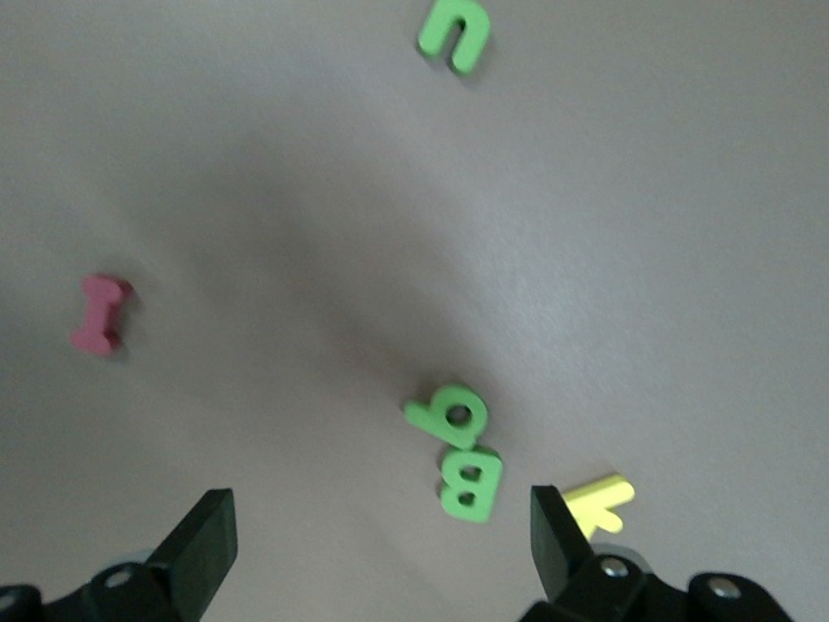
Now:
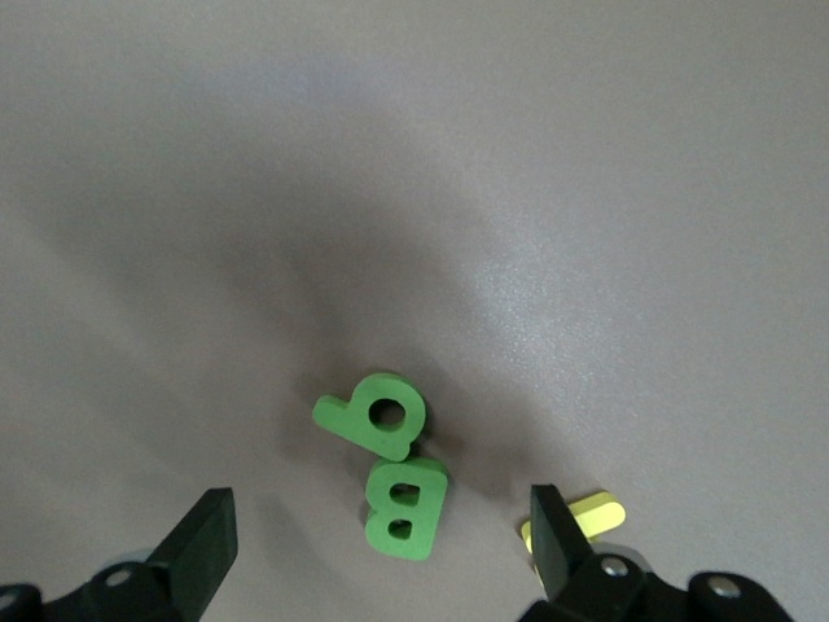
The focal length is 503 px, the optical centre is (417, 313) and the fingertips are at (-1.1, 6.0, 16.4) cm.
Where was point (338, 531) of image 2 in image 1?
[418, 501]
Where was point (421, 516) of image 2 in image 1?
[482, 490]
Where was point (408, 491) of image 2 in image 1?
[473, 472]
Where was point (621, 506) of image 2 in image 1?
[630, 485]
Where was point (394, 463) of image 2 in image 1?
[463, 451]
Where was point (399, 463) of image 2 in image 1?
[467, 451]
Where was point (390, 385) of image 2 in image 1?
[461, 394]
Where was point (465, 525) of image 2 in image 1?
[514, 497]
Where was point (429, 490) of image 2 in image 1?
[488, 471]
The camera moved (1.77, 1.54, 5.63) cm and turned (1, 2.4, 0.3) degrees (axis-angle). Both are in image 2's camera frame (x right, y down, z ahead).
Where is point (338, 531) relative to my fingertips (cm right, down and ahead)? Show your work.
Same point in image 1: (418, 501)
Lens distortion: small
Corrected for the turn = (418, 501) rotated by (-1, -2.4, -0.3) degrees = (398, 511)
Shift in x = 398 - 338 = 60 px
Pixels from centre = 398 - 417 = -19 px
Depth = (focal length * move right - pixels from centre * move ahead) / shift = (503 * 1.77 - (-19) * 5.63) / 60 = (890.31 - (-106.97)) / 60 = 997.28 / 60 = 16.6 cm
Right of the camera = (x - centre x) * depth / focal length = (338 - 417) * 16.6 / 503 = -2.6 cm
Down from the camera = (y - centre y) * depth / focal length = (531 - 313) * 16.6 / 503 = 7.2 cm
Offset = (right, down, depth) - fingertips = (-2.6, 7.2, 16.6) - (-1.1, 6.0, 16.4) = (-1.5, 1.2, 0.2) cm
Between the fingers? maybe
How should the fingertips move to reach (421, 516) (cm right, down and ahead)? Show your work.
Same point in image 1: (482, 490)
Lens distortion: small
Corrected for the turn = (482, 490) rotated by (-1, -2.4, -0.3) degrees = (462, 499)
Shift in x = 462 - 421 = 41 px
Pixels from centre = 462 - 417 = 45 px
Depth = (focal length * move right - pixels from centre * move ahead) / shift = (503 * 1.77 - 45 * 5.63) / 41 = (890.31 - 253.35) / 41 = 636.96 / 41 = 15.5 cm
Right of the camera = (x - centre x) * depth / focal length = (421 - 417) * 15.5 / 503 = 0.1 cm
Down from the camera = (y - centre y) * depth / focal length = (516 - 313) * 15.5 / 503 = 6.3 cm
Offset = (right, down, depth) - fingertips = (0.1, 6.3, 15.5) - (-1.1, 6.0, 16.4) = (1.2, 0.3, -0.9) cm
Between the fingers? yes
